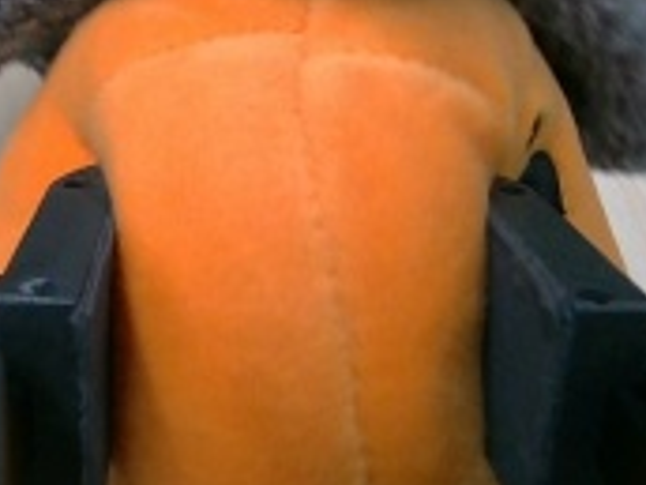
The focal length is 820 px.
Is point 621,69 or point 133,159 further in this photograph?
point 621,69

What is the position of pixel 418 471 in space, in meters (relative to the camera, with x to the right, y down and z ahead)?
(0.009, 0.022, 0.082)

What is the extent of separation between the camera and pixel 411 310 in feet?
0.265

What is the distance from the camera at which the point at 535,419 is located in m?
0.077

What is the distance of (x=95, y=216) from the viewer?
0.268 ft

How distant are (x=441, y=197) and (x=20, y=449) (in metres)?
0.045

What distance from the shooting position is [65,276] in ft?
0.231

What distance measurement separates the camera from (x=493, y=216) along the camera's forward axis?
8.7cm

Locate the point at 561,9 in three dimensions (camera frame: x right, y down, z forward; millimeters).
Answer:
(33, -32, 116)

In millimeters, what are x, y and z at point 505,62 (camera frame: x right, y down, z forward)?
(23, -24, 109)

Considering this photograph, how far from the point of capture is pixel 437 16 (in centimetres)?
10.2

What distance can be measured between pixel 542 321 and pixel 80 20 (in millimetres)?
74

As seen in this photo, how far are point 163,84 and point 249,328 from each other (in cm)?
2.7

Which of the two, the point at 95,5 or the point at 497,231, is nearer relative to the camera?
the point at 497,231

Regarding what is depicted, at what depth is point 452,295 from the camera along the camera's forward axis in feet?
0.273

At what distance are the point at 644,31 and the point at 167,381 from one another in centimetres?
8.6

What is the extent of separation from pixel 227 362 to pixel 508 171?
0.128 ft

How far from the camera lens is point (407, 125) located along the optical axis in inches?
3.19

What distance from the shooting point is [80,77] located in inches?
3.49

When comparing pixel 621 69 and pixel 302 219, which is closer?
pixel 302 219

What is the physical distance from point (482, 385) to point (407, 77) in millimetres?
32
